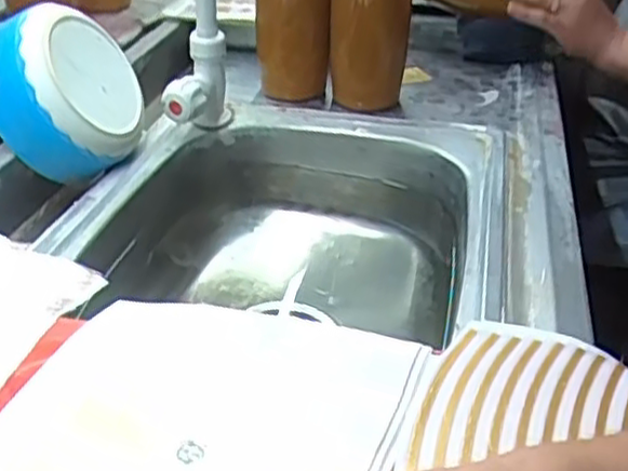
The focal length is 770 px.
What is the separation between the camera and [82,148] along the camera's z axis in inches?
25.16

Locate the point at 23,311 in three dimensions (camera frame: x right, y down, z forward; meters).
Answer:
(-0.197, 0.052, 0.519)

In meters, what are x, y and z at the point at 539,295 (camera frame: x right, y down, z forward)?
(0.165, 0.044, 0.570)

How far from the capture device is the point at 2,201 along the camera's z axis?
633 mm

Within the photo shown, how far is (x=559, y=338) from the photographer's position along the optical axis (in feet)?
1.644

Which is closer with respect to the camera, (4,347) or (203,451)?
(203,451)

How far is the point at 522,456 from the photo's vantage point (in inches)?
9.97

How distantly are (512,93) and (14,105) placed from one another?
566 mm

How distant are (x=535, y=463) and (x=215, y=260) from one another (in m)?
0.599

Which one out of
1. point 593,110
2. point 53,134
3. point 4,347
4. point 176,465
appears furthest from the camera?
point 593,110

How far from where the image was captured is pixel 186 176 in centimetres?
77.6

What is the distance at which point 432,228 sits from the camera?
0.786m

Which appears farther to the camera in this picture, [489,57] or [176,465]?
[489,57]

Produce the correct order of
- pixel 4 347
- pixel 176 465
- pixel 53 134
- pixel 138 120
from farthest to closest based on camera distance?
pixel 138 120, pixel 53 134, pixel 4 347, pixel 176 465

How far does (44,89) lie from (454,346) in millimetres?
379

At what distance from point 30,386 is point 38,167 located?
10.24 inches

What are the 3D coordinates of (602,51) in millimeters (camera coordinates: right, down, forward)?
(379, -242, 1027)

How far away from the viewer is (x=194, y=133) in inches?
31.15

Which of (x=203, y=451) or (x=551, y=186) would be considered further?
(x=551, y=186)

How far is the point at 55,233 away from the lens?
0.600 m

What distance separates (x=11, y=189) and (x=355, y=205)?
0.356m

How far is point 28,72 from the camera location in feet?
2.008

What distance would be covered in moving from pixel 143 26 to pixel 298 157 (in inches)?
12.20
